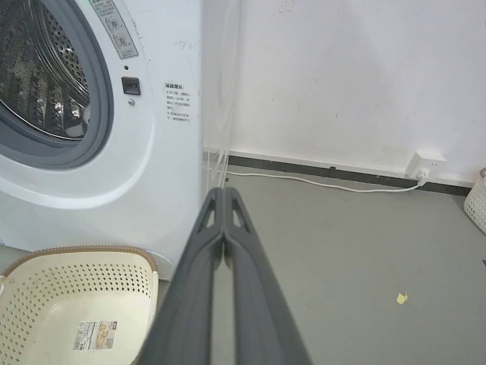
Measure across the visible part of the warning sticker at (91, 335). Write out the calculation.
Physical size ≈ 8.4 cm
Endpoints: (75, 335), (115, 335)
Apparent size = 115 − 75 = 40 px
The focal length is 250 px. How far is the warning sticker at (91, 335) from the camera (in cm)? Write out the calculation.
Distance = focal length × physical size ÷ apparent size = 250 × 8.4 ÷ 40 = 52.5 cm
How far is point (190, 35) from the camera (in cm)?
25.8
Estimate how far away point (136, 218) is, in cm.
45.7
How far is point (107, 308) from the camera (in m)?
0.55
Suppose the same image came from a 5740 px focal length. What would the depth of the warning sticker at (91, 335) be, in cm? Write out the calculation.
Distance = focal length × physical size ÷ apparent size = 5740 × 8.4 ÷ 40 = 1205.4 cm
